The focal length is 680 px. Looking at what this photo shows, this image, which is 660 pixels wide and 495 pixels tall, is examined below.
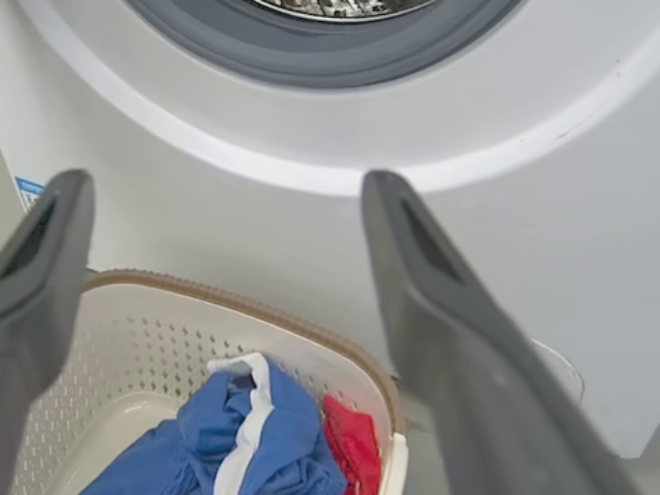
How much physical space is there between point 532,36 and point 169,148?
283 millimetres

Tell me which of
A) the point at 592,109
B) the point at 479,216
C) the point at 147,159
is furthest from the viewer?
the point at 147,159

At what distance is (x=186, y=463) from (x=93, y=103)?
0.944 ft

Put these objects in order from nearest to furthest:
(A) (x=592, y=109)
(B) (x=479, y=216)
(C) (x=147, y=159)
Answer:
1. (A) (x=592, y=109)
2. (B) (x=479, y=216)
3. (C) (x=147, y=159)

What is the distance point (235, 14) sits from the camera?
0.487 meters

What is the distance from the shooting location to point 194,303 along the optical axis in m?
0.562

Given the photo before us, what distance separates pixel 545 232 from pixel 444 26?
152 mm

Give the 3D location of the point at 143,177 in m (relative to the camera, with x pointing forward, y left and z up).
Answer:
(0.574, 0.162, 0.059)

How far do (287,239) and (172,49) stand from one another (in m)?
0.179

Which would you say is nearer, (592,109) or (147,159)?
(592,109)

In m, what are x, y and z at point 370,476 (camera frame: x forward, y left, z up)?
(0.501, -0.024, -0.155)

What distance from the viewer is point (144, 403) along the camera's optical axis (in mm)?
636

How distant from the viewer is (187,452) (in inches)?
20.29

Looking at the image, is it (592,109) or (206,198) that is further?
(206,198)

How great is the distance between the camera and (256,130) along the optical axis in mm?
514

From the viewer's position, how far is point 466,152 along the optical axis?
1.518 ft

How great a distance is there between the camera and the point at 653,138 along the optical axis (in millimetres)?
397

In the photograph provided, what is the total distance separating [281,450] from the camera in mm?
452

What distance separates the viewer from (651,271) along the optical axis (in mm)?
464

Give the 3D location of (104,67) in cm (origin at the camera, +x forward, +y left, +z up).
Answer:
(52.0, 18.2, 14.5)

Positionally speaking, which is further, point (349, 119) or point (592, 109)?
point (349, 119)

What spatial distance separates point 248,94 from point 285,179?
0.071 metres

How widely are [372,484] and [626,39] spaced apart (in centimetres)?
32.2
